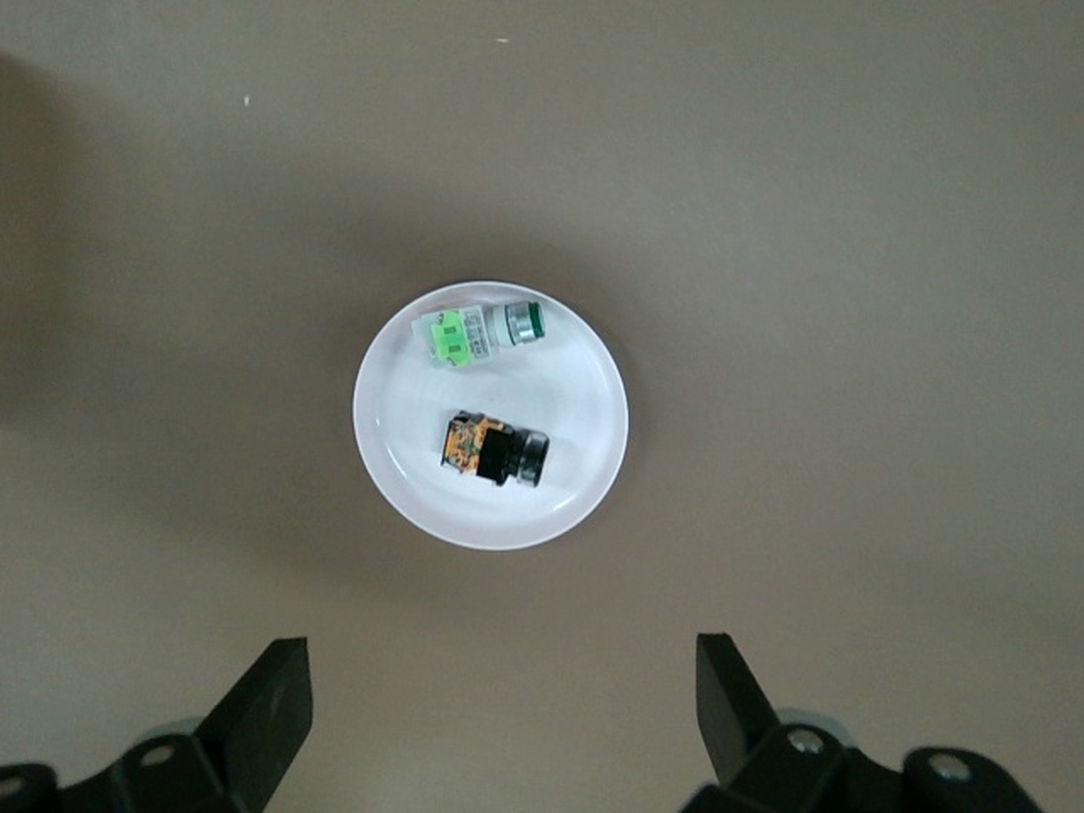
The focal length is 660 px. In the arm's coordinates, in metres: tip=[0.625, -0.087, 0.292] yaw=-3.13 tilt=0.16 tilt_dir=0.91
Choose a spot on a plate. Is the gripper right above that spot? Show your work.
Plate: at (554, 385)
Spot straight below the gripper: (567, 397)
Error right in the image ≈ -0.009 m
Error up in the image ≈ 0.008 m
Image right, in the arm's axes = (cos(yaw), sin(yaw)) = (cos(-3.13), sin(-3.13)) = (-1.000, -0.012)
Image up, in the arm's axes = (-sin(yaw), cos(yaw)) = (0.012, -1.000)
Move = error right × image right + error up × image up = -0.009 × (-1.000, -0.012) + 0.008 × (0.012, -1.000) = (0.009, -0.008) m
Target = tip + move = (0.625, -0.087) + (0.009, -0.008) = (0.634, -0.095) m
Distance to move = √(0.009² + (-0.008)²) = 0.012 m
Lined up (within 0.02 m)? 0.012 < 0.02, so yes
